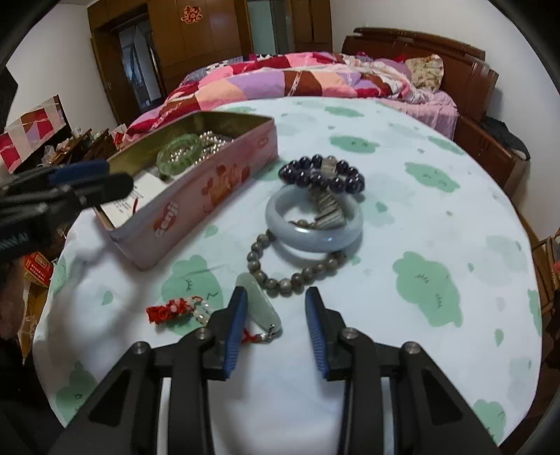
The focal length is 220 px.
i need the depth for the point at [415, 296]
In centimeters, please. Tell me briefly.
About 11.3 cm.

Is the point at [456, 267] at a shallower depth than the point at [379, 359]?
nope

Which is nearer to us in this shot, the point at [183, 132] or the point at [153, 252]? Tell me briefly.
The point at [153, 252] is in front.

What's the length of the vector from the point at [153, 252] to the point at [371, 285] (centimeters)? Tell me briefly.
Estimated: 15.8 cm.

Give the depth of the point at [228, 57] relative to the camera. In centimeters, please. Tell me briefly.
The depth is 221.6 cm.

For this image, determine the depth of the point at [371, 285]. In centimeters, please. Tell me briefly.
Around 12.7 cm.

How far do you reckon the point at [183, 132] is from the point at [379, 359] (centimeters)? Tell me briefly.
Approximately 33.7 cm.

